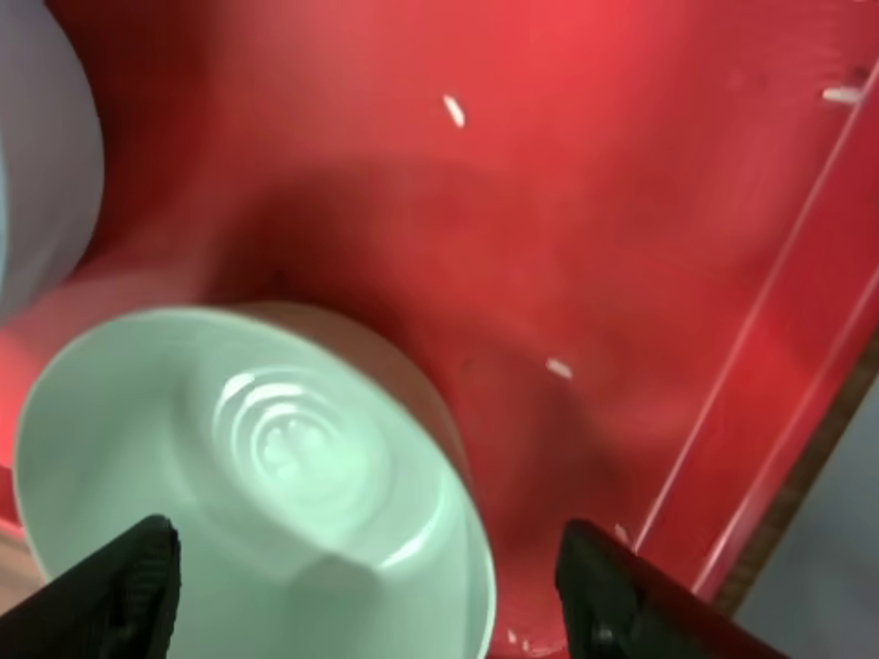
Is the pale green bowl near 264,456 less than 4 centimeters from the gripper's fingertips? No
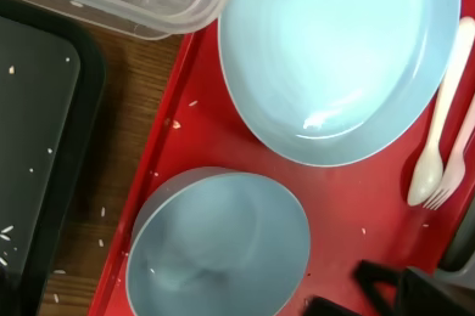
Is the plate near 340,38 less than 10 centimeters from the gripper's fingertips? No
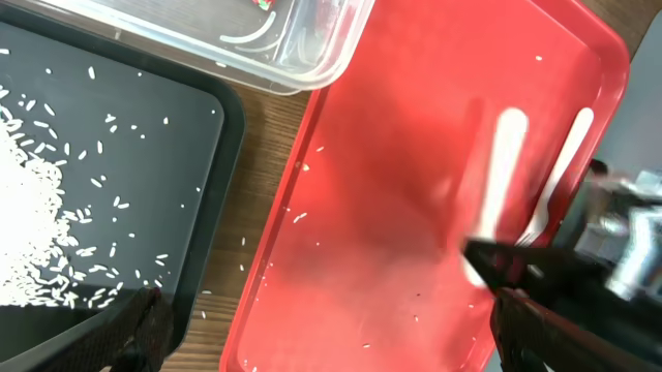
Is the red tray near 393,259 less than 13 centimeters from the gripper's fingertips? No
